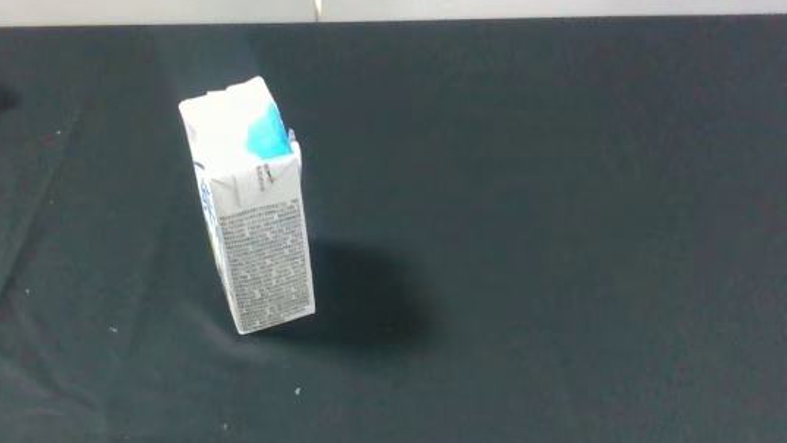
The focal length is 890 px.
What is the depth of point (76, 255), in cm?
52.3
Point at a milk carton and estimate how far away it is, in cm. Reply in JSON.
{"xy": [252, 213], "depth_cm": 41.1}
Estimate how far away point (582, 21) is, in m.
0.643
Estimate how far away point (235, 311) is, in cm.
46.5
